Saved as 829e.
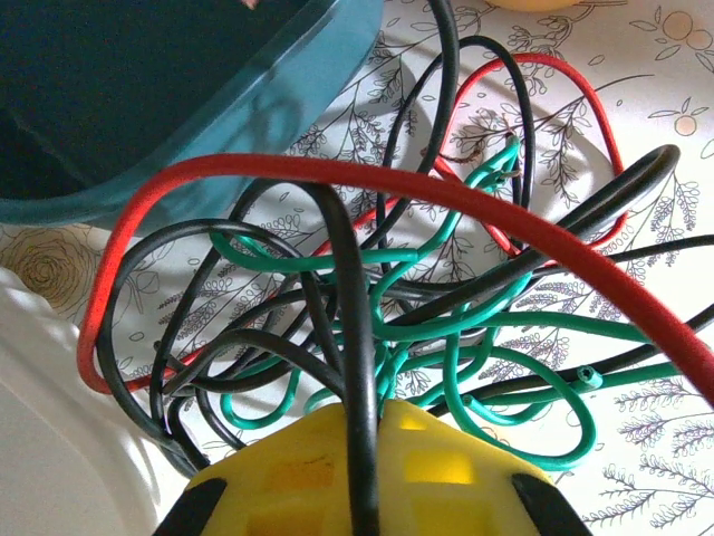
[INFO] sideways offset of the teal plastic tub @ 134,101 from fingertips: 0.093 m to the left.
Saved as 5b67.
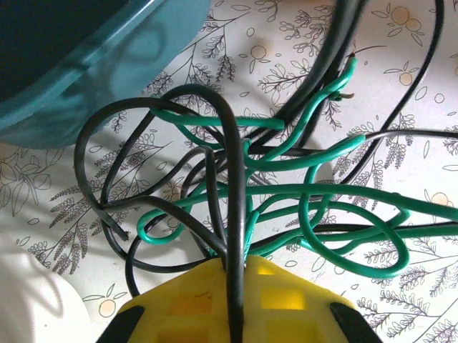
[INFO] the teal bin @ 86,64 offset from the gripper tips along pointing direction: 0.028 m.
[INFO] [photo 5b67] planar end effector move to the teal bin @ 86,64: 0.050 m to the left and 0.064 m up.
